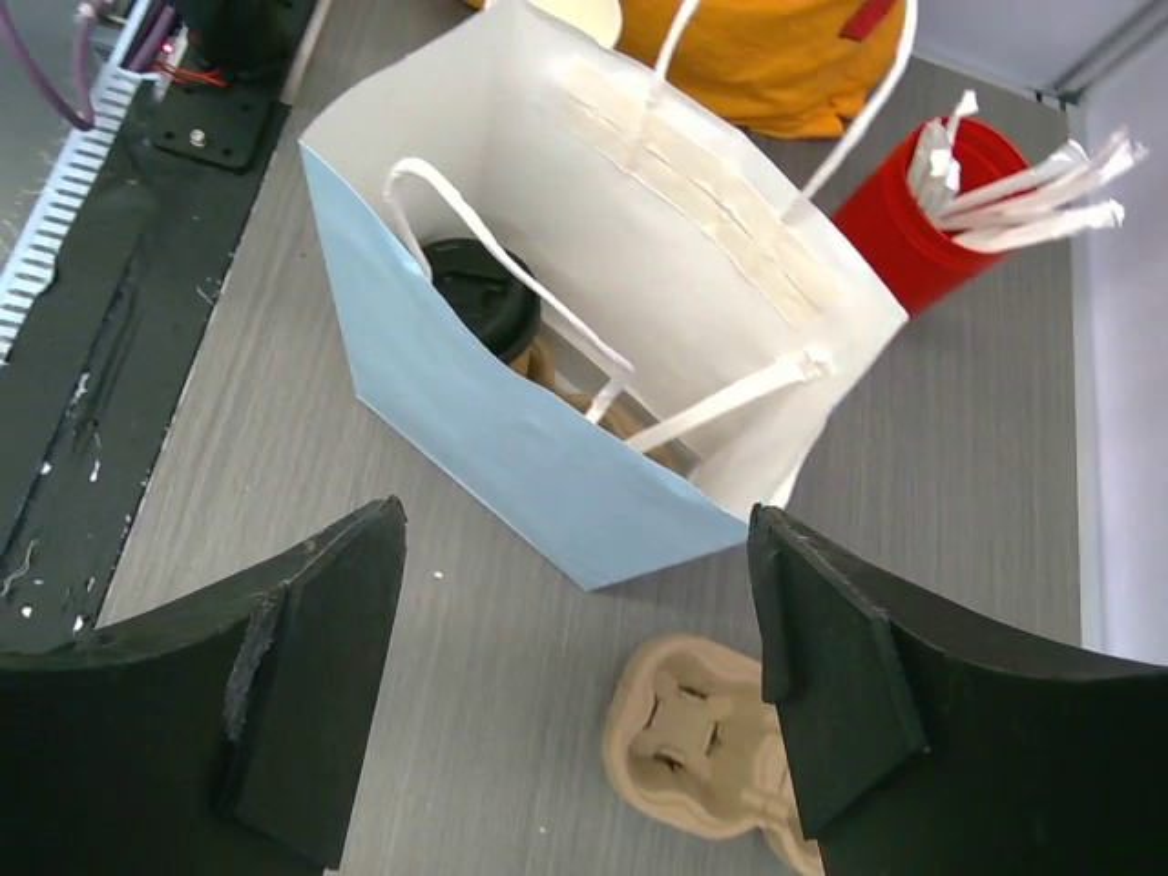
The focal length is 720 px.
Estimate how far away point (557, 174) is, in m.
0.362
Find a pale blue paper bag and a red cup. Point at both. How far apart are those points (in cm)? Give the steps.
Pale blue paper bag: at (533, 119), depth ≈ 33.5 cm
Red cup: at (915, 256), depth ≈ 46.6 cm
Gap across the image ≈ 24.2 cm
Depth gap = 46.6 - 33.5 = 13.1 cm
Distance = sqrt(gap across the image^2 + depth gap^2) = sqrt(24.2^2 + 13.1^2) = 27.5 cm
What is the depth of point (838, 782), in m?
0.097
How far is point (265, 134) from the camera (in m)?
0.528
